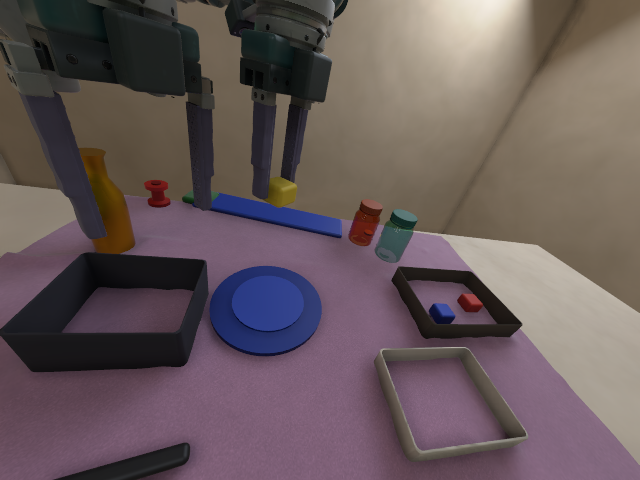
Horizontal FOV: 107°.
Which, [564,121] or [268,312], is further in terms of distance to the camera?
[564,121]

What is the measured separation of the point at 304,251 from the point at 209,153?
361 mm

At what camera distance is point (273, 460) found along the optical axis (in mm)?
249

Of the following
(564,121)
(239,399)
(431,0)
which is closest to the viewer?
(239,399)

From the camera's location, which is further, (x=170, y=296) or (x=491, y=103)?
(x=491, y=103)

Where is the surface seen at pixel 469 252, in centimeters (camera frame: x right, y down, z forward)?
(46.6, 3.9, 74.1)

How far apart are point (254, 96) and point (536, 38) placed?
2.466 meters

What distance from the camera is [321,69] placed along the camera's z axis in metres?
0.211

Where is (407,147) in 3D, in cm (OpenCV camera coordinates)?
(72.2, -76.3, 196.1)

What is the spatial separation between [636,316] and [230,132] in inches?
82.02

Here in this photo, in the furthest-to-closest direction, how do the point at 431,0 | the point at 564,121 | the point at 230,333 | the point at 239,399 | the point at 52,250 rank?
1. the point at 564,121
2. the point at 431,0
3. the point at 52,250
4. the point at 230,333
5. the point at 239,399

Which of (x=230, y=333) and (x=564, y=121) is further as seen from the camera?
(x=564, y=121)

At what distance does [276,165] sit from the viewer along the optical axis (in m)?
1.892

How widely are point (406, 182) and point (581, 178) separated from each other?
1.081 meters

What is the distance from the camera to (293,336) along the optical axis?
364mm

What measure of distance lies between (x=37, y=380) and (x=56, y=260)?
8.43 inches

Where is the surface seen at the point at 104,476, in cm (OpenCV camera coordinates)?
(-18.9, 20.7, 20.8)

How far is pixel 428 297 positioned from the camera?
0.512 m

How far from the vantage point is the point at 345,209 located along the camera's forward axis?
2213 mm

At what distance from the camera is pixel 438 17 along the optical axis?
4.947ft

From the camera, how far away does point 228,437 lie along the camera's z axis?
25.7cm

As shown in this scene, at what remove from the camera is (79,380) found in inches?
10.54

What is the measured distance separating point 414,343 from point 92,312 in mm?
492
